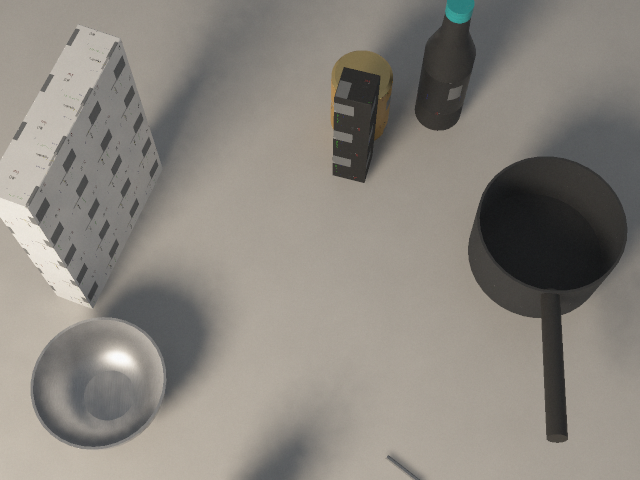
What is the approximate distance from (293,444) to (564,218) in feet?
1.42

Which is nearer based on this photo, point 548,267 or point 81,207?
point 81,207

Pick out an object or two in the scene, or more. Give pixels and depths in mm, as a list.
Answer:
- bottle [446, 68]: 1154 mm
- pot [546, 248]: 1217 mm

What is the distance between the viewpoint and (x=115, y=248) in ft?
3.92

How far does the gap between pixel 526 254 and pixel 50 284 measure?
56.8 centimetres

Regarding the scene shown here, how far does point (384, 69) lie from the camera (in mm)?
1192

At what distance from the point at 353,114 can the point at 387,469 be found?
0.40m

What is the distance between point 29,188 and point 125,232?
0.28 m

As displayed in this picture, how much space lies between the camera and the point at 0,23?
1.35m

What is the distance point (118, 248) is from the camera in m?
1.20

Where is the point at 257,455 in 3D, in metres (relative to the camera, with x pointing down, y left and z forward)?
(0.243, 0.070, 1.124)

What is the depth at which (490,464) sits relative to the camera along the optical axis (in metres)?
1.12

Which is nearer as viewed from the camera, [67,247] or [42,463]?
[67,247]

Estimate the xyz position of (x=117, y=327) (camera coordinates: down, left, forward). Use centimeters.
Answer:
(9.9, 23.0, 113.2)

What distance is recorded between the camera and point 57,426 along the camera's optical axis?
1.10 metres

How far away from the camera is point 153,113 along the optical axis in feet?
4.25

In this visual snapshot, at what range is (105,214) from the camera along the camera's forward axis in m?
1.12

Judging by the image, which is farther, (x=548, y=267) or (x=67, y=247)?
(x=548, y=267)
